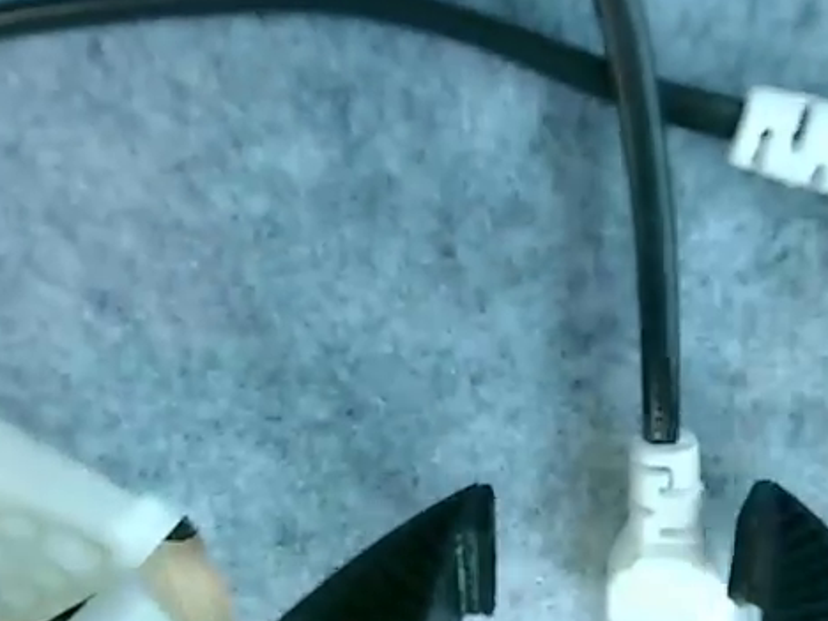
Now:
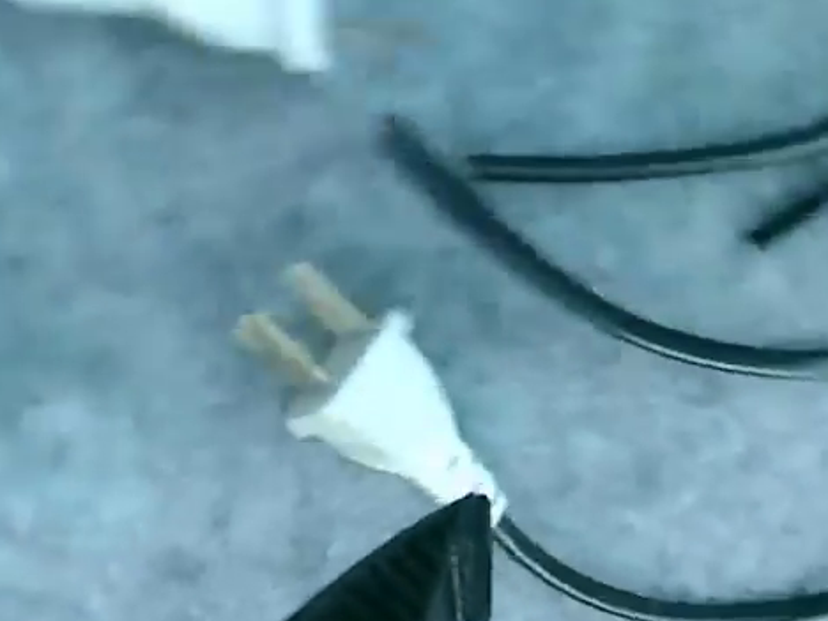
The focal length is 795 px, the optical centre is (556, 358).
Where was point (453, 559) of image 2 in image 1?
on the gripper
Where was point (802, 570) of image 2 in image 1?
out of view
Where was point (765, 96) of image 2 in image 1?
out of view
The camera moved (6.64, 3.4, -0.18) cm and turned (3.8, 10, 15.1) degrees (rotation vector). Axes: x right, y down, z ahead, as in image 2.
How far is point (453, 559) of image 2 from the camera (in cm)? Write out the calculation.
In image 1: it moves with the camera, so can't triangulate
Depth ≈ 11.0 cm
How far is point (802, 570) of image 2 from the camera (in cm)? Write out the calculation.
In image 1: out of view, so can't triangulate
Depth ≈ 17.1 cm
